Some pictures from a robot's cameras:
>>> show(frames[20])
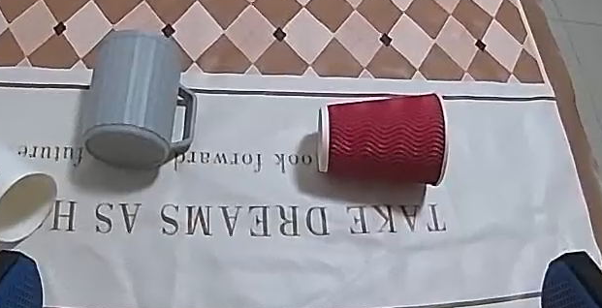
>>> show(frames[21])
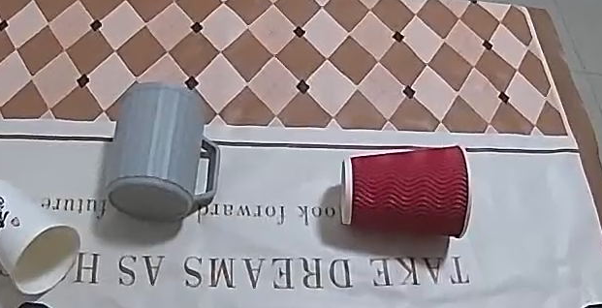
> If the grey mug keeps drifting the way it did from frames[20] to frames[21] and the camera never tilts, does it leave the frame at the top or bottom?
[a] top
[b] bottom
b
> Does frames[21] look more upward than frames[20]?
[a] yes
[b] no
a
